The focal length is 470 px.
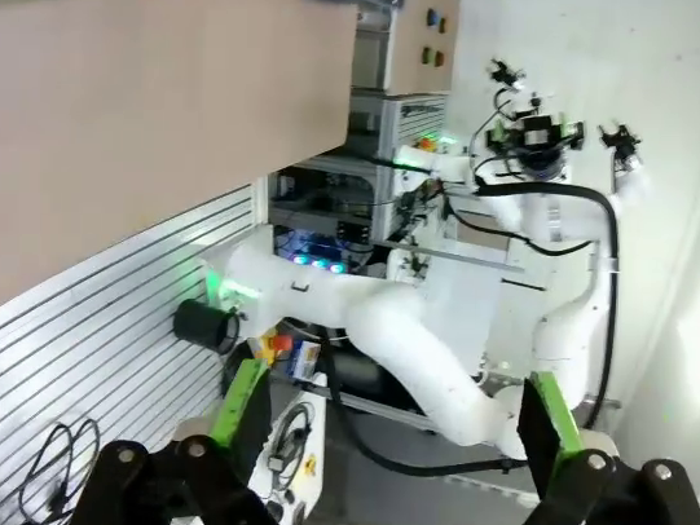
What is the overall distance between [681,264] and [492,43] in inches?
64.76

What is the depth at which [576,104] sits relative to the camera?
2185 millimetres

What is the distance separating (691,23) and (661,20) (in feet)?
0.624

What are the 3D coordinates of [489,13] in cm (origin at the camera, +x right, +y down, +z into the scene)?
(73.8, -133.0, 218.5)

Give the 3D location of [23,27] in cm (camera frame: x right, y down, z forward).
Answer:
(-31.5, -22.6, 33.3)

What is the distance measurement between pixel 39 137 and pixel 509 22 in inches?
94.81

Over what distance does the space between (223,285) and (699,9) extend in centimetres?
273.6

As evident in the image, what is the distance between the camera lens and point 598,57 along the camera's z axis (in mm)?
2073

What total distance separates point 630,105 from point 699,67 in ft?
1.642

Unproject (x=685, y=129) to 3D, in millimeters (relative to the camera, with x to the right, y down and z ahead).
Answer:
(1812, -725, 2018)

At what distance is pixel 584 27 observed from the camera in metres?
2.044

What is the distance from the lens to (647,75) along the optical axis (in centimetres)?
200.6

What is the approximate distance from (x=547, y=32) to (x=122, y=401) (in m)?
2.481

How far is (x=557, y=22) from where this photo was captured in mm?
2084

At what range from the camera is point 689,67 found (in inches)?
74.90

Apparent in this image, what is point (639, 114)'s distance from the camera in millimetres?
2085

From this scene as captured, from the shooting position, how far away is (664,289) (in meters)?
2.312

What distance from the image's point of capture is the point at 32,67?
1.181 ft
